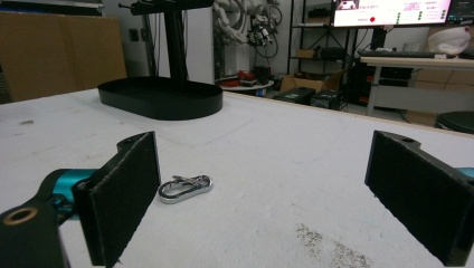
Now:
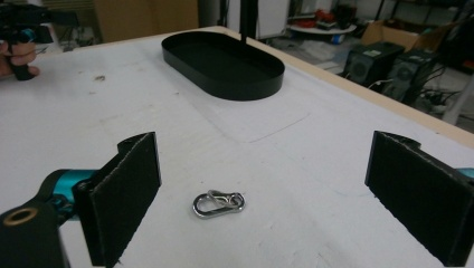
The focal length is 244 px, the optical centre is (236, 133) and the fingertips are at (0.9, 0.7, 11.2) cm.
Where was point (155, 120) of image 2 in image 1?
[102, 143]
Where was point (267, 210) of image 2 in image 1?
[235, 185]
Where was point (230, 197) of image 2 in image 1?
[195, 181]
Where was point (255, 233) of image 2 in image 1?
[228, 203]
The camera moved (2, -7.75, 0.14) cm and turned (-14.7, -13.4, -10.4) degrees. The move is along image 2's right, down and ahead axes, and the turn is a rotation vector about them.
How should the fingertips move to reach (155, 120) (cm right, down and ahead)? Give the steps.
Match in image 1: (102, 143)
Lens distortion: small
Without the rotation = (102, 143) rotated by (14.7, 13.4, 10.4) degrees = (172, 63)
Shift in y = 63 − 120 = -57 px
Pixels from centre = 63 − 133 = -70 px
Depth = (focal length × move down − pixels from centre × move ahead) / shift = (244 × (-7.75) − (-70) × 0.14) / (-57) = (-1891 − (-9.8)) / (-57) = -1881.2 / (-57) = 33.0 cm
Right of the camera = (x − centre x) × depth / focal length = (155 − 236) × 33.0 / 244 = -11.0 cm
Down from the camera = (y − centre y) × depth / focal length = (120 − 133) × 33.0 / 244 = -1.8 cm
Offset = (right, down, depth) − fingertips = (-11.0, -1.8, 33.0) − (0.9, 0.7, 11.2) = (-11.9, -2.5, 21.8) cm
Would the fingertips close on that exact spot? no
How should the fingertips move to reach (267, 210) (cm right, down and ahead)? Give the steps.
Match in image 1: (235, 185)
Lens distortion: small
Without the rotation = (235, 185) rotated by (14.7, 13.4, 10.4) degrees = (289, 126)
Shift in y = 126 − 210 = -84 px
Pixels from centre = 126 − 133 = -7 px
Depth = (focal length × move down − pixels from centre × move ahead) / shift = (244 × (-7.75) − (-7) × 0.14) / (-84) = (-1891 − (-0.98)) / (-84) = -1890.02 / (-84) = 22.5 cm
Right of the camera = (x − centre x) × depth / focal length = (267 − 236) × 22.5 / 244 = 2.9 cm
Down from the camera = (y − centre y) × depth / focal length = (210 − 133) × 22.5 / 244 = 7.1 cm
Offset = (right, down, depth) − fingertips = (2.9, 7.1, 22.5) − (0.9, 0.7, 11.2) = (2.0, 6.4, 11.3) cm
Would the fingertips close on that exact spot? no
